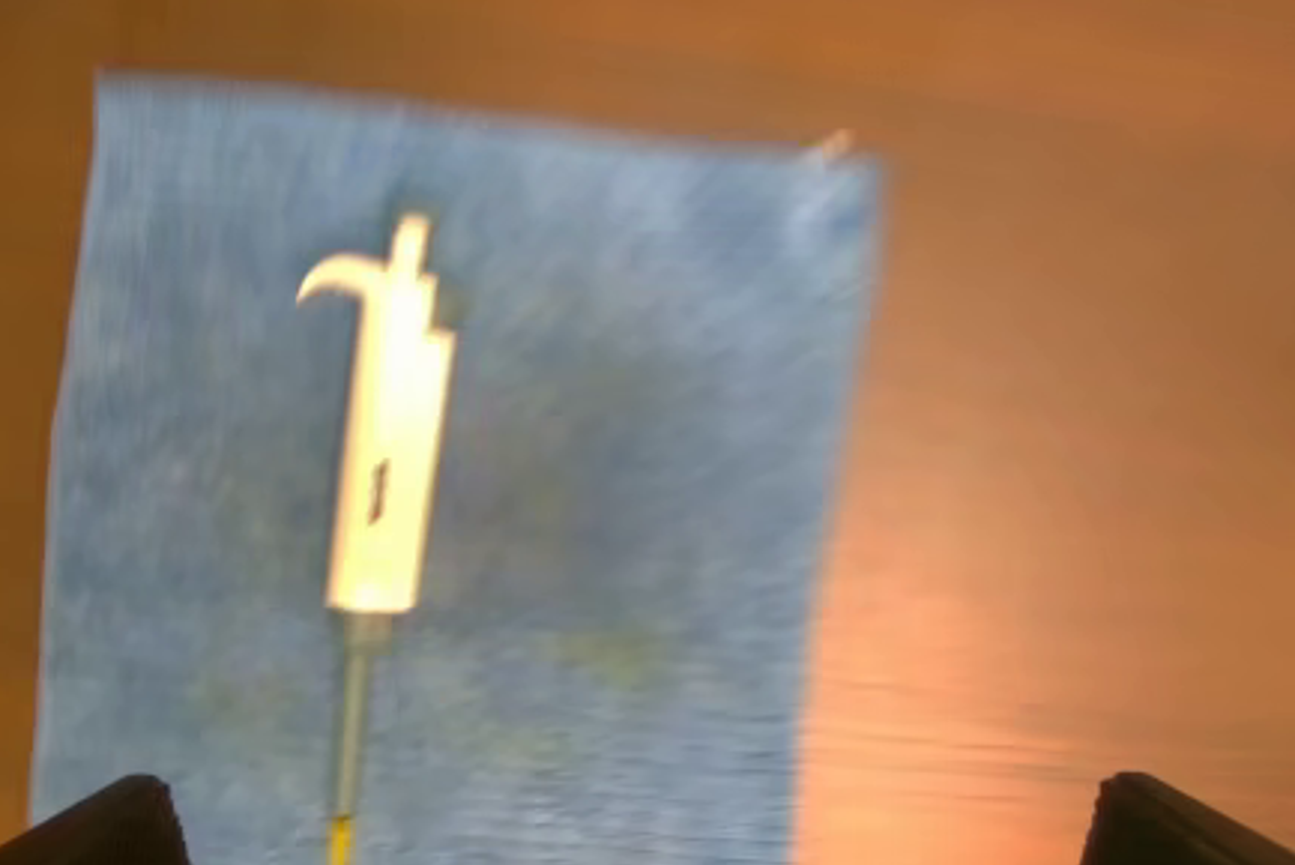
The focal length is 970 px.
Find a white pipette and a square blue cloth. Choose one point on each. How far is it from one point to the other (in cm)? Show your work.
White pipette: at (387, 477), depth: about 34.1 cm
Square blue cloth: at (632, 540), depth: about 36.5 cm
Difference in the image plane: about 9.0 cm
Depth difference = 36.5 - 34.1 = 2.4 cm
Distance = sqrt(difference in the image plane^2 + depth difference^2) = sqrt(9.0^2 + 2.4^2) = 9.3 cm
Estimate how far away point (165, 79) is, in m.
0.35
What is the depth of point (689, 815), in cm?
37.2
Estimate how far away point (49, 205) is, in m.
0.35
